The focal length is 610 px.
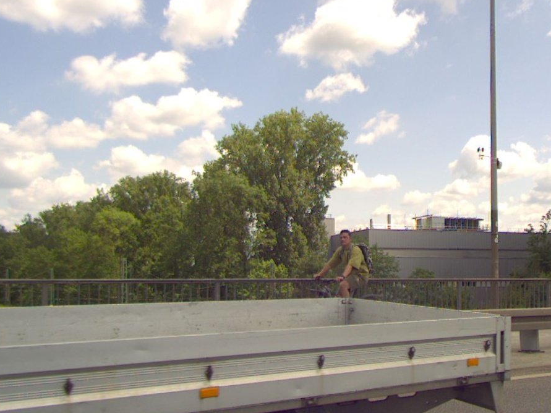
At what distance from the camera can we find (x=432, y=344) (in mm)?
3526

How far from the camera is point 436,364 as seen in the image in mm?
3475

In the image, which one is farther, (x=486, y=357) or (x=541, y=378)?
(x=541, y=378)

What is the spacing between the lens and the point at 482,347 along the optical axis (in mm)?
3709

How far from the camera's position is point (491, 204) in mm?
12576

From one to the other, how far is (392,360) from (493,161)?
33.8 feet

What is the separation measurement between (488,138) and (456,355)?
1002 cm

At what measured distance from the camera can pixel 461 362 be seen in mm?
3603

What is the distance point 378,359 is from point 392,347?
0.35ft

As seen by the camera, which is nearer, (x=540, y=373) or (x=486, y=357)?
(x=486, y=357)

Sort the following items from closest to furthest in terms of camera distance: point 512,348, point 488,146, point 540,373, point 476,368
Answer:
point 476,368, point 512,348, point 540,373, point 488,146

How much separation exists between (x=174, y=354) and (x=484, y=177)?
376 inches

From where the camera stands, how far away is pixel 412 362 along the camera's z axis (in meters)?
3.47

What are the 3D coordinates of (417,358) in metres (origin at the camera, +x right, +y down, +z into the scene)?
(0.85, 0.87, 3.49)

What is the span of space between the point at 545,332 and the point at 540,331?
95mm

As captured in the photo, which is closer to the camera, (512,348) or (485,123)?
(512,348)

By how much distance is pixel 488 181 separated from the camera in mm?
12580

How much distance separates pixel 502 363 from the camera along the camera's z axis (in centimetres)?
374

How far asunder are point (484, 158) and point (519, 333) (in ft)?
30.4

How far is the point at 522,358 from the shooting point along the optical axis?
3890 mm

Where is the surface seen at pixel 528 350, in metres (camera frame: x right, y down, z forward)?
(1.72, 0.94, 3.93)

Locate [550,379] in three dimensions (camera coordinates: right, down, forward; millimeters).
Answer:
(1995, 1197, 4164)

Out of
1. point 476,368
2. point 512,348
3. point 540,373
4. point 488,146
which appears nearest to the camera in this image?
point 476,368
